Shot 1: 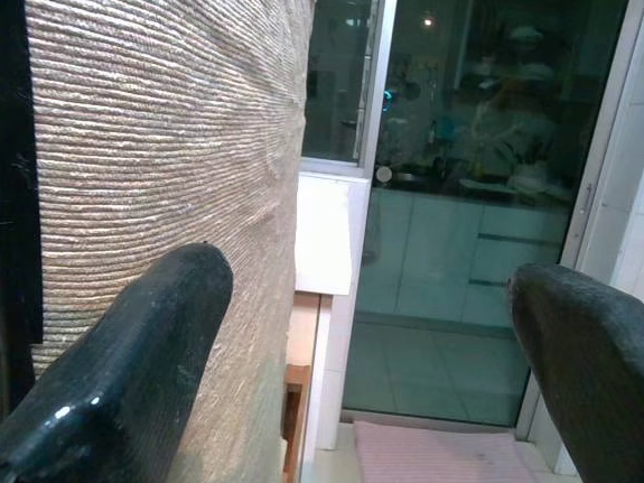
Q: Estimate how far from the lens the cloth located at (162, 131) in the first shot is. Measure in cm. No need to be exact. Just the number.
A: 10
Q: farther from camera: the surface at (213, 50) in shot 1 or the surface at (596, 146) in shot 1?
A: surface at (596, 146) in shot 1
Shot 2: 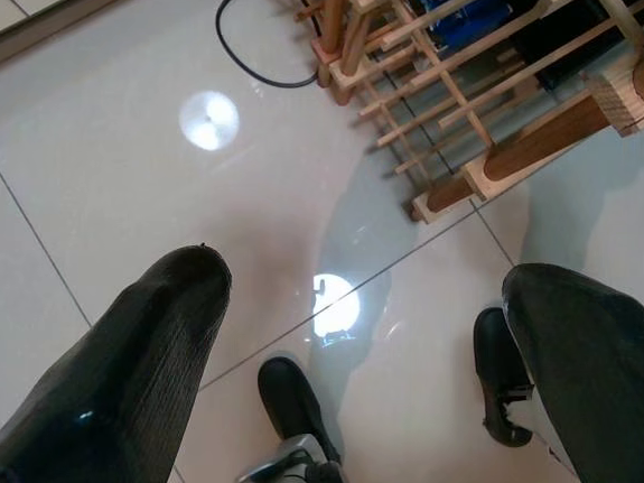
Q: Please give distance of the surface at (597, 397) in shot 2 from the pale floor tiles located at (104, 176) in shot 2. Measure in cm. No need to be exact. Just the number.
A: 71
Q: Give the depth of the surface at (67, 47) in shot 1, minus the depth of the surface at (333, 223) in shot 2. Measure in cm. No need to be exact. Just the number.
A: -59
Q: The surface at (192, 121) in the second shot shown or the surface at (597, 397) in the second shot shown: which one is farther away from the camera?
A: surface at (192, 121) in the second shot shown
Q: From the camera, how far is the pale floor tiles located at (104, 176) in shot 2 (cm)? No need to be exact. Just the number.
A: 67
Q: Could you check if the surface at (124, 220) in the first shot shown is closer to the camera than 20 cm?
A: Yep.
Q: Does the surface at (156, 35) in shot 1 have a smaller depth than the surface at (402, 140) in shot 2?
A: Yep.
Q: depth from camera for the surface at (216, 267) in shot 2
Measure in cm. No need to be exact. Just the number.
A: 10
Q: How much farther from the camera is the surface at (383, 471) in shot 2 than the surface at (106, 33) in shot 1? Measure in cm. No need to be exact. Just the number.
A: 56
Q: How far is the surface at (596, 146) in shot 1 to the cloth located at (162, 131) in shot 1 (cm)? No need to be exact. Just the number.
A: 121
